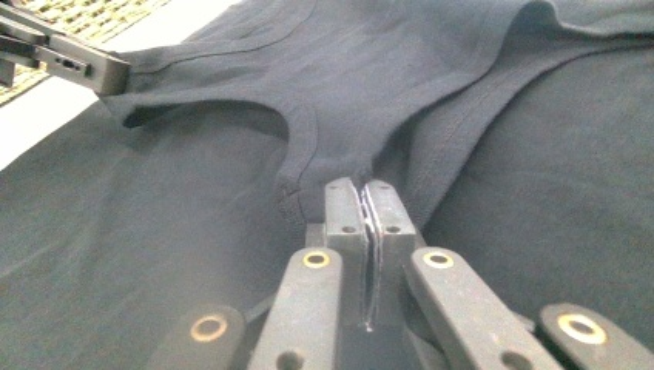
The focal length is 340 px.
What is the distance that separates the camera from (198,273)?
0.542 ft

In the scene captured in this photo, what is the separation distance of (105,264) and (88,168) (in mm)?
91

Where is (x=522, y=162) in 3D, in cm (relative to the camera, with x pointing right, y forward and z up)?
(9.4, 16.0, 1.0)

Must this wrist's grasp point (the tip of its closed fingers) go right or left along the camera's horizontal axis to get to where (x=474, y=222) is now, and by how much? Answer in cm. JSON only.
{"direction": "right", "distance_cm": 5.5}

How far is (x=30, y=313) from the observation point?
0.170 metres

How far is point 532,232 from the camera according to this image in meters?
0.144

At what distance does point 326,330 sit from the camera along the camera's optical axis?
0.052 m

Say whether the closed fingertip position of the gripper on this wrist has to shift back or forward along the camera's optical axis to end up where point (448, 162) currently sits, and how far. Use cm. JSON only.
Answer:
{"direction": "forward", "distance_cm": 4.2}

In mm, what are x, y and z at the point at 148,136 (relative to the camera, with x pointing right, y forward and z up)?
(-122, 230, 33)

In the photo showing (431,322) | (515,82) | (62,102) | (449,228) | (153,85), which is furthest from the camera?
(62,102)

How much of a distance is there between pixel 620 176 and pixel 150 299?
21.8 centimetres

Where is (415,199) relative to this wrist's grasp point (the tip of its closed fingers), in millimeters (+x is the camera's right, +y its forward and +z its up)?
(29, 31, 0)

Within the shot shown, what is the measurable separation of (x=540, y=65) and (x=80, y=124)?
1.057 ft

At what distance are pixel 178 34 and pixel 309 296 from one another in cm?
35.3

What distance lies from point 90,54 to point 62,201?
0.097 m

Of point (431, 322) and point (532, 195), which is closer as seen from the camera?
point (431, 322)

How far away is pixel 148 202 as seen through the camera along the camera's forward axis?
0.651 ft

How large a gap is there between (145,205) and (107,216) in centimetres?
2.3

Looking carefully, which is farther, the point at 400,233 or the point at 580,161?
the point at 580,161

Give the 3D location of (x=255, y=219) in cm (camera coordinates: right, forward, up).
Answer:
(-3.7, 17.3, -1.8)

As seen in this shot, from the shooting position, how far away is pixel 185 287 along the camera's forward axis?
0.162 meters

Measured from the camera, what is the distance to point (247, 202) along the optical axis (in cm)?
18.2

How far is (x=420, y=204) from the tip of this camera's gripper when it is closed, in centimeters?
4.2

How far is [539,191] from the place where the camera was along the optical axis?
152 mm

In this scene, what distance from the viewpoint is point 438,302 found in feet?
0.191

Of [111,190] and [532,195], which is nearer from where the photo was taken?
[532,195]

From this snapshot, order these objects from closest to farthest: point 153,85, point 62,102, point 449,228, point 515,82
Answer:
1. point 449,228
2. point 515,82
3. point 153,85
4. point 62,102
